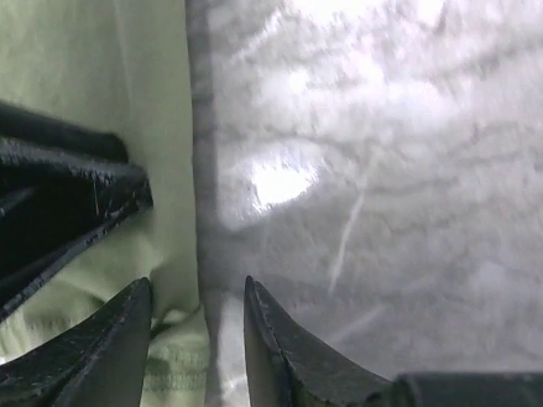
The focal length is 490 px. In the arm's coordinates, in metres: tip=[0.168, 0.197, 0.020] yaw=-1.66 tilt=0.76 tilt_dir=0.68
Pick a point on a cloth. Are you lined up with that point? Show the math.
Cloth: pixel (63, 27)
Spot straight below the gripper: (216, 279)
Gap right in the image ≈ -0.053 m
Gap up in the image ≈ 0.078 m
Image right, in the arm's axes = (cos(yaw), sin(yaw)) = (cos(-1.66), sin(-1.66)) = (-0.089, -0.996)
Image up, in the arm's axes = (-sin(yaw), cos(yaw)) = (0.996, -0.089)
Move = gap right × image right + gap up × image up = -0.053 × (-0.089, -0.996) + 0.078 × (0.996, -0.089) = (0.082, 0.046) m
Target = tip + move = (0.168, 0.197) + (0.082, 0.046) = (0.250, 0.243) m
Distance to move = √(0.082² + 0.046²) = 0.094 m
Lined up (within 0.02 m)? 0.094 ≥ 0.02, so no
